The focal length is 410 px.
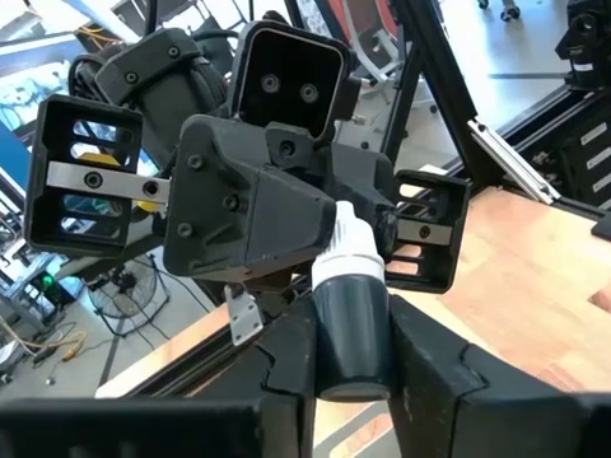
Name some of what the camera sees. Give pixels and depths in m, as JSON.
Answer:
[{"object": "dark bottle", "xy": [349, 337], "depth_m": 0.085}]

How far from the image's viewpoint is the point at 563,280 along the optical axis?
410 millimetres

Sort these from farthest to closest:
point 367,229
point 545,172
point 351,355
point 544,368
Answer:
point 545,172
point 544,368
point 367,229
point 351,355

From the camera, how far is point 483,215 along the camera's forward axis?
1.847 ft

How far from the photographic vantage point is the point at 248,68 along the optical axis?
17.5 centimetres

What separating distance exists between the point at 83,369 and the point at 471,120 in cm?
317.2

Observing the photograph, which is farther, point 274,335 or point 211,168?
point 211,168

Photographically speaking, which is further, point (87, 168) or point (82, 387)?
point (82, 387)

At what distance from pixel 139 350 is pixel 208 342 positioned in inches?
91.98

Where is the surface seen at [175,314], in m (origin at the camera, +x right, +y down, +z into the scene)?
(-0.900, 0.593, 2.833)

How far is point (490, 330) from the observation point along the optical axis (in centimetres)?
40.8

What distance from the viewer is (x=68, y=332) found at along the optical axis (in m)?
3.705

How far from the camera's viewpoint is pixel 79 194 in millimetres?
153

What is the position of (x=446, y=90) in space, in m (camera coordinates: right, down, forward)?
(0.187, -0.184, 0.550)

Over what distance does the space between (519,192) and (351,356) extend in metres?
0.558

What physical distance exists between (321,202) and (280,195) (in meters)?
0.019

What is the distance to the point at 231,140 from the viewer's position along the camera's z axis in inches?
5.68

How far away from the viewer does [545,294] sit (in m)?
0.408
